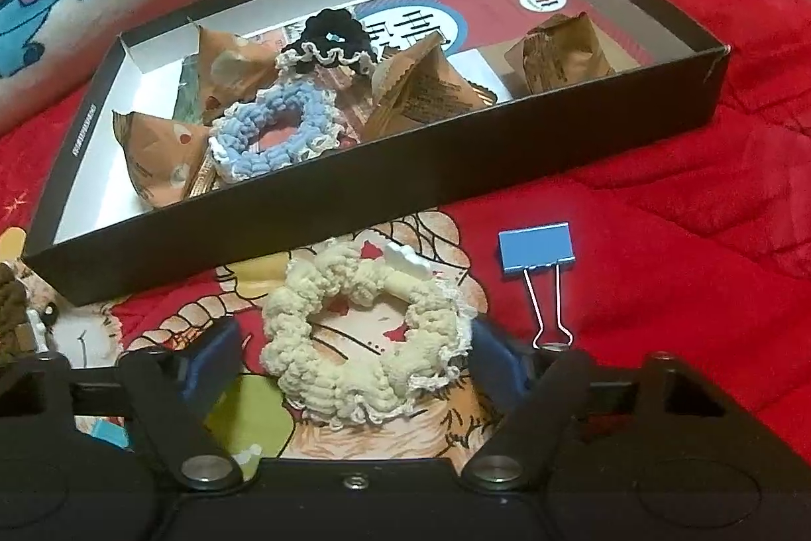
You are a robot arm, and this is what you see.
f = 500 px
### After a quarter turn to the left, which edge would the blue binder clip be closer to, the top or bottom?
top

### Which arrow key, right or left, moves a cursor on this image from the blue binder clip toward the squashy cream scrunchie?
left

